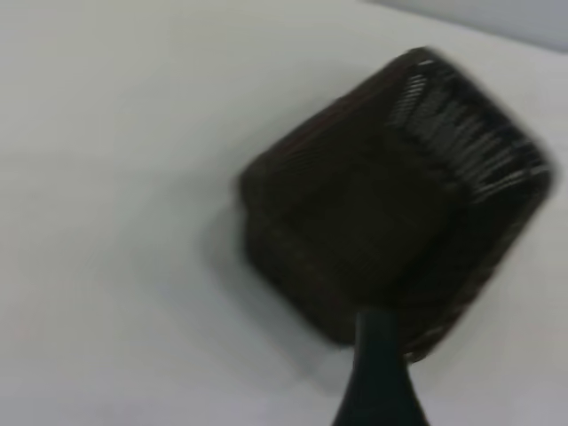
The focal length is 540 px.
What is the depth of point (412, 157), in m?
0.588
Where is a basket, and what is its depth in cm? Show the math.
Location: (393, 201)
Edge pixels: (294, 305), (488, 100)
Span in the image = sqrt((488 - 294)**2 + (305 - 100)**2) = 282 px
Real span ~ 26.8 cm
Distance from the camera = focal length * real span / span in the image = 540 * 26.8 / 282 = 51.3 cm
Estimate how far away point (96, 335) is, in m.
0.416
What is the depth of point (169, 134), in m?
0.531
